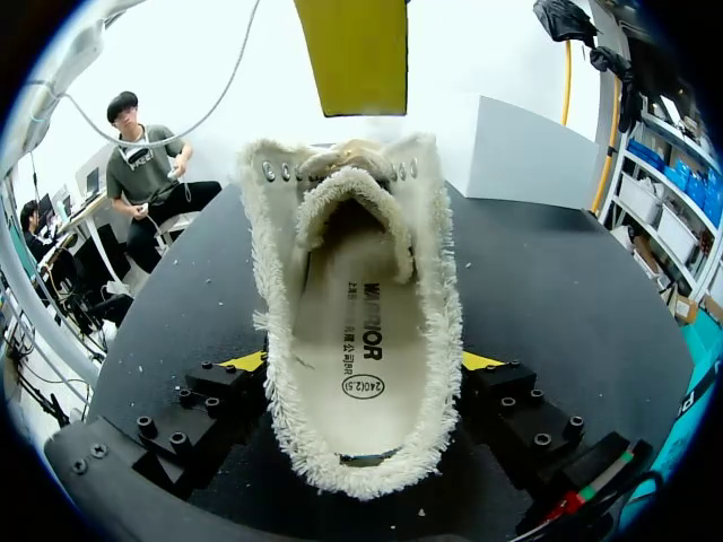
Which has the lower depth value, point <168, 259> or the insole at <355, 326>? Out of point <168, 259> and the insole at <355, 326>, closest to the camera is the insole at <355, 326>.
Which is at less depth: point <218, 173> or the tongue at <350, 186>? Of point <218, 173> and the tongue at <350, 186>, the camera is closer to the tongue at <350, 186>.
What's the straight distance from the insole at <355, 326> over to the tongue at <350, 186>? Measured point to point, the insole at <355, 326> and the tongue at <350, 186> are 6.6 cm apart.
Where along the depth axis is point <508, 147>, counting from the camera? The distance from the camera to point <508, 147> is 23.9 cm.
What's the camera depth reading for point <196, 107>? Point <196, 107> sits 97.9 cm from the camera.
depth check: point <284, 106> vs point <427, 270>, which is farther Of point <284, 106> and point <427, 270>, the one sitting further away is point <284, 106>.
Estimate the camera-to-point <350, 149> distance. In camera coordinates, point <350, 149> has a depth of 14.9 cm.
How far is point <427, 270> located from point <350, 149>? Between point <427, 270> and point <350, 149>, the distance is 10.8 cm.
